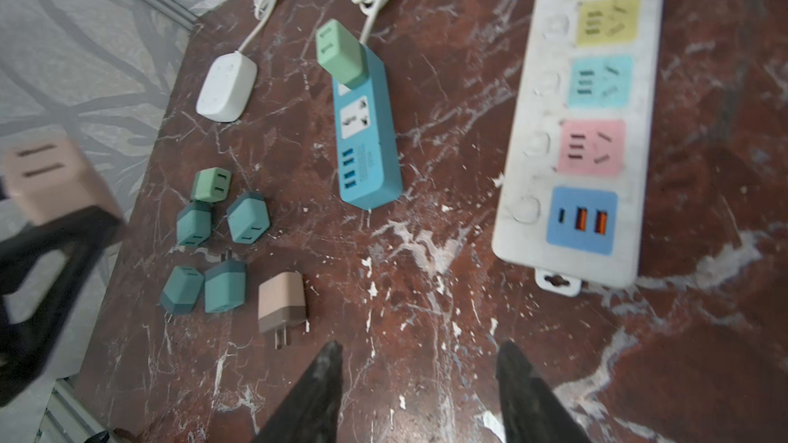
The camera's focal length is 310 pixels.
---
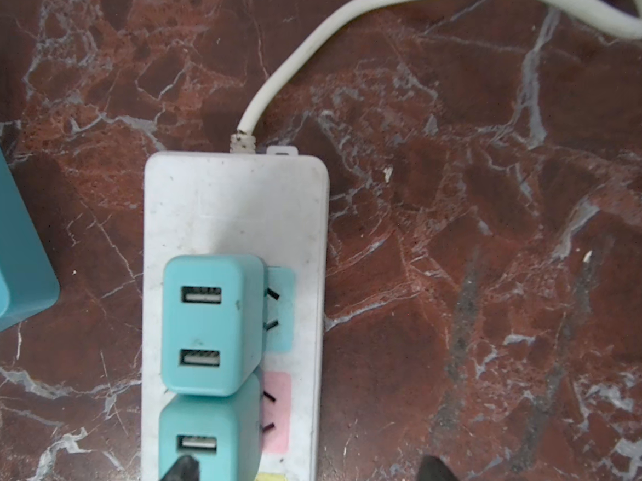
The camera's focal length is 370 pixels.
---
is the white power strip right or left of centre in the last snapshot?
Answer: left
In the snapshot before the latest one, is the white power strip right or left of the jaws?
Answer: right
